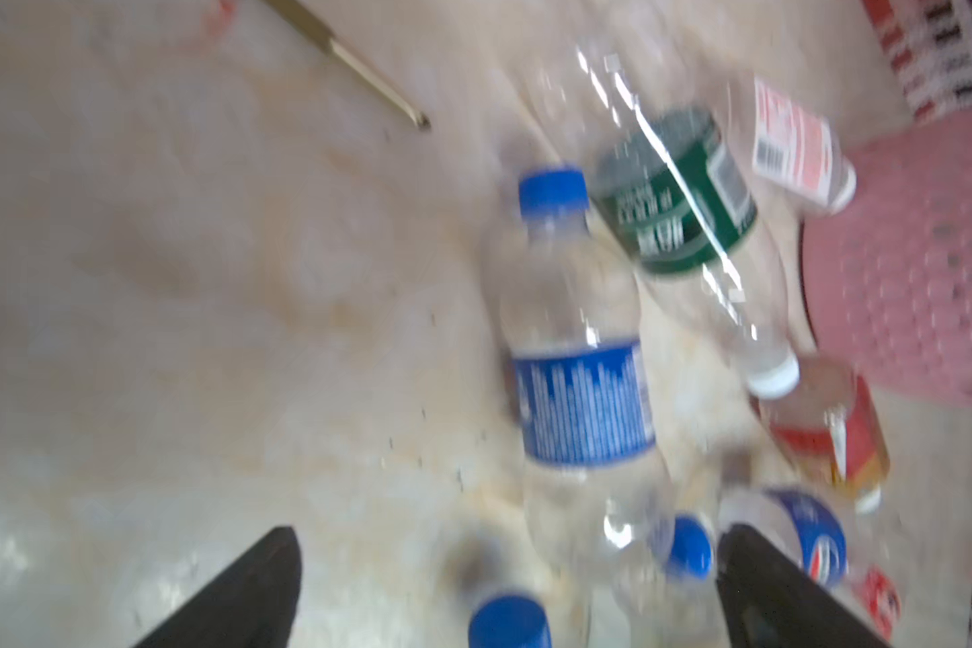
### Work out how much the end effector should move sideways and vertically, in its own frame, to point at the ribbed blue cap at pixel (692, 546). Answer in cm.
Move the gripper 9.4cm to the right and 12.3cm down.

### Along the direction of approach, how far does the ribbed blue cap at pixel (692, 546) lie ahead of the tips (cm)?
8.9cm more.

